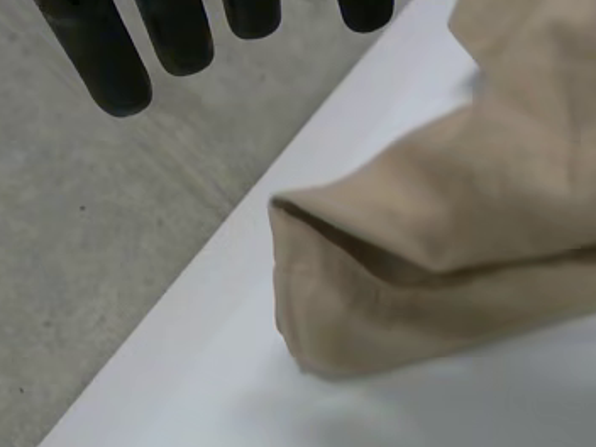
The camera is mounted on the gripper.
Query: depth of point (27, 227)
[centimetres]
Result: Roughly 48.7 cm from the viewpoint.
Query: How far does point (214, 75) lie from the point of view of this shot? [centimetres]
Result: It's 56.8 cm away.
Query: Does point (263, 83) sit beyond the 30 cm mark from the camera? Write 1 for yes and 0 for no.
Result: 1
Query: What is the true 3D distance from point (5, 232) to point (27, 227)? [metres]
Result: Around 0.014 m.
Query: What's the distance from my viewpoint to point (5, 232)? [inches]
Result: 18.9 in from the camera.
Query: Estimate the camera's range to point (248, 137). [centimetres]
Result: Depth: 57.7 cm.
